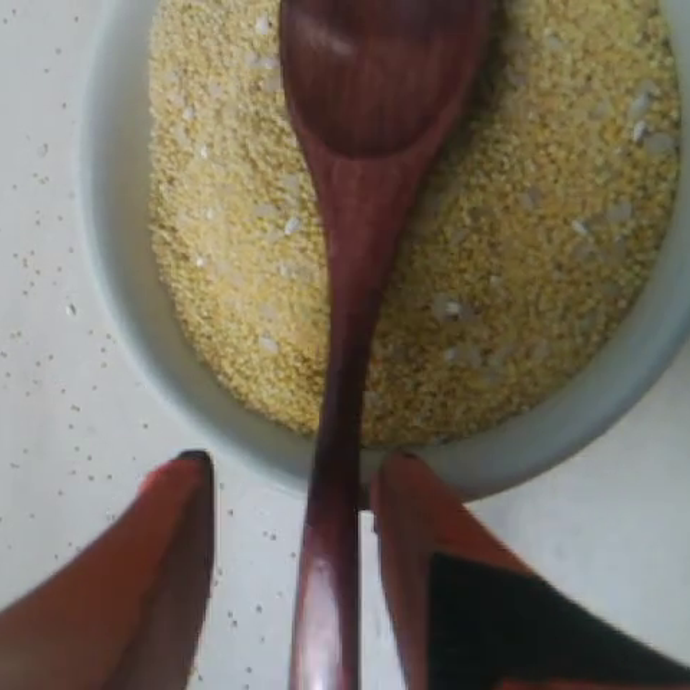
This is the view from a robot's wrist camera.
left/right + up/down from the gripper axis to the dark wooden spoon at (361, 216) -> 1.0 cm right, 4.4 cm up
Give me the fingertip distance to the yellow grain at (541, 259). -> 5.7 cm
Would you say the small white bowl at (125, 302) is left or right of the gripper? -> left
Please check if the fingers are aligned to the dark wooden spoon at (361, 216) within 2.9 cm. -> no
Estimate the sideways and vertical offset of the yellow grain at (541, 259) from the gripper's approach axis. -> 4.0 cm right, 3.8 cm up
